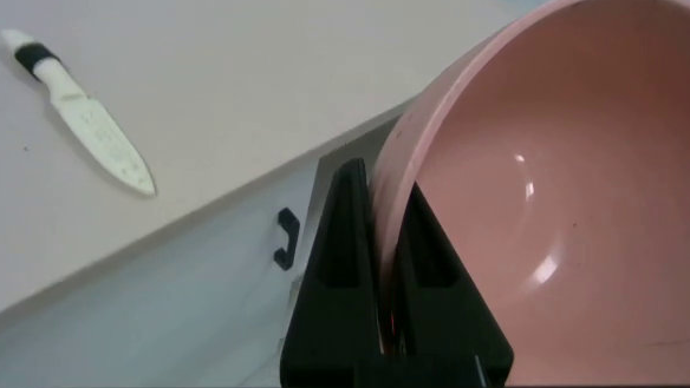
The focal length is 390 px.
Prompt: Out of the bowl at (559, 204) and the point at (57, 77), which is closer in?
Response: bowl at (559, 204)

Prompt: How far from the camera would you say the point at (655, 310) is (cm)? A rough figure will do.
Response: 14

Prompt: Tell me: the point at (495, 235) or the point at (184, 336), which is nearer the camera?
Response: point at (495, 235)

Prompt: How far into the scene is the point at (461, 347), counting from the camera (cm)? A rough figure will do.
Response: 7

